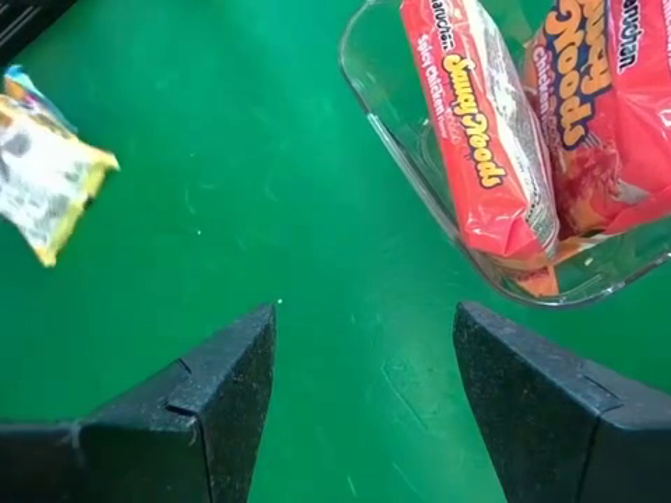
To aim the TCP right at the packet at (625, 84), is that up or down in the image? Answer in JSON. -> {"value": "up"}
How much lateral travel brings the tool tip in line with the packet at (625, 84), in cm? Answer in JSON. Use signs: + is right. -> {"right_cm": 10.4}
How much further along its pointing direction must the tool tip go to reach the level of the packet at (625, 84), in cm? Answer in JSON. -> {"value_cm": 9.1}
